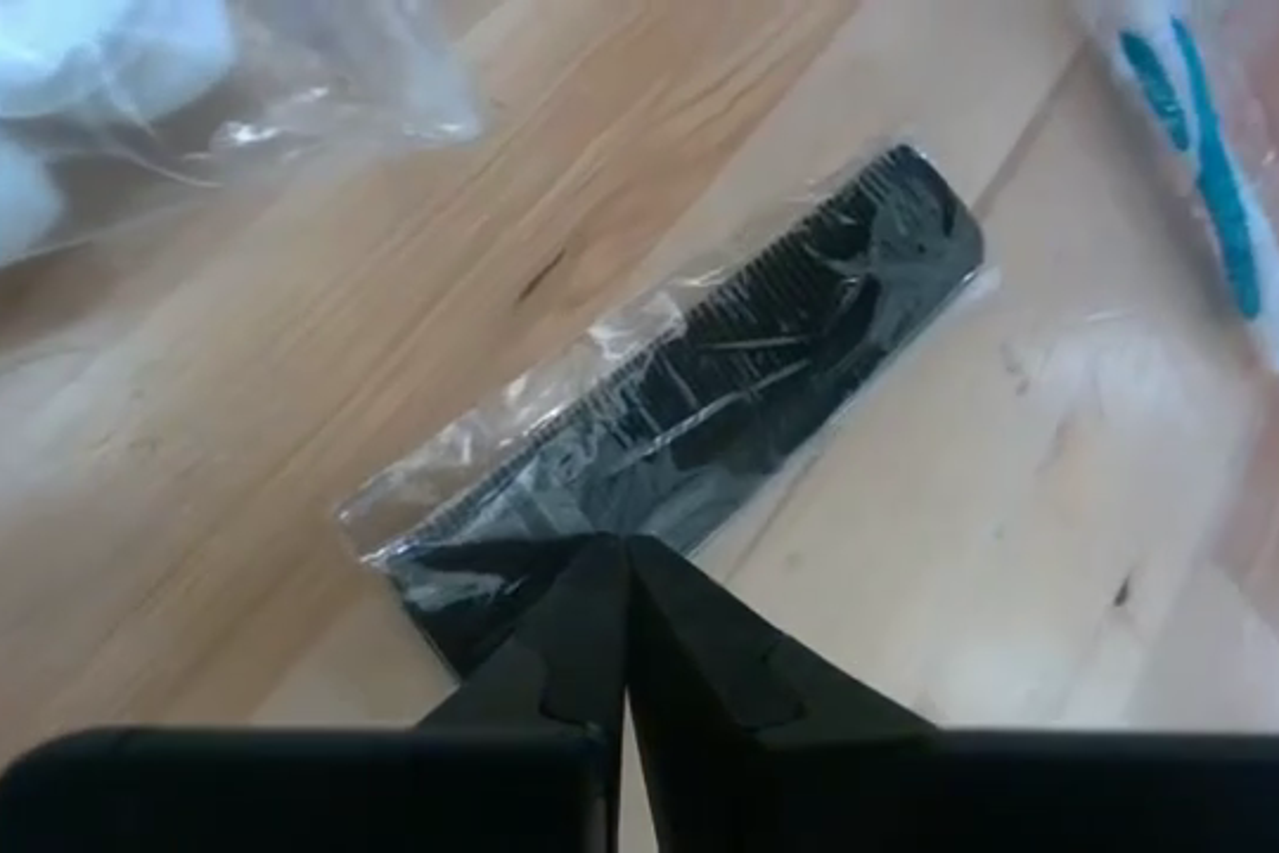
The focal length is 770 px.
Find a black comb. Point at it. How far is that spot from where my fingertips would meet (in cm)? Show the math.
Where the fingertips would meet: pixel (632, 568), depth ≈ 11.0 cm
Black comb: pixel (659, 451), depth ≈ 11.8 cm
Ahead = object depth − fingertip depth = 11.8 − 11.0 = 0.8 cm
Right of the fingertips ≈ 0.5 cm
Down from the fingertips ≈ -1.6 cm
Total distance = √(ahead² + right² + down²) = √(0.8² + 0.5² + (-1.6)²) = 1.9 cm
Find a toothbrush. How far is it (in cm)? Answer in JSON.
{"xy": [1159, 58], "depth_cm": 16.3}
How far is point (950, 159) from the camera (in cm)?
15.0
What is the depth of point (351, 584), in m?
0.103
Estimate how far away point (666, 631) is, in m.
0.077
